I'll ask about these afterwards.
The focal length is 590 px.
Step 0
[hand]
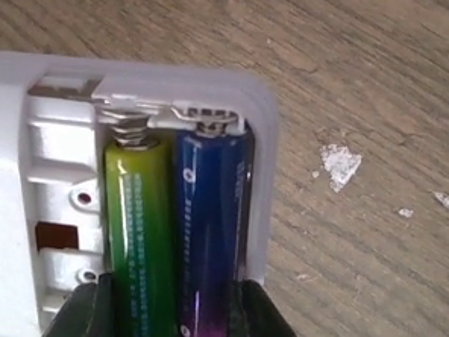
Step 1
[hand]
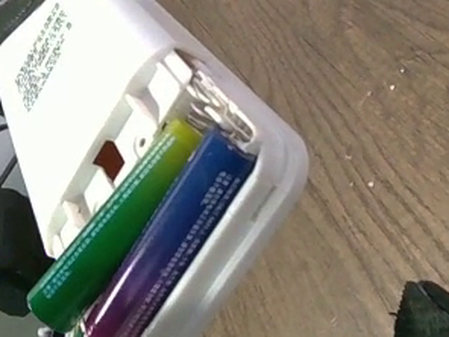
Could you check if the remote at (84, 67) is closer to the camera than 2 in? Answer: Nope.
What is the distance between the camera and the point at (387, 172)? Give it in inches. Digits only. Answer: 14.2
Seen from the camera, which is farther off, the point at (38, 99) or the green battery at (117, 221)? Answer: point at (38, 99)
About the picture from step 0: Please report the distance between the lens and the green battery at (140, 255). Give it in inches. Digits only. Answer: 3.6
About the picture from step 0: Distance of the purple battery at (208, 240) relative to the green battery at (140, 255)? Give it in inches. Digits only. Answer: 0.4
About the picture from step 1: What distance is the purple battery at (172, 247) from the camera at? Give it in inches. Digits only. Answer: 3.8
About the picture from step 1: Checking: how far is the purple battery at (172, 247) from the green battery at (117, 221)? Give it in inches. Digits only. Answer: 0.5
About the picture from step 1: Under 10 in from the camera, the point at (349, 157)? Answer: Nope.
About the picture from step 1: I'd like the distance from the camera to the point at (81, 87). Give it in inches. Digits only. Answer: 5.0
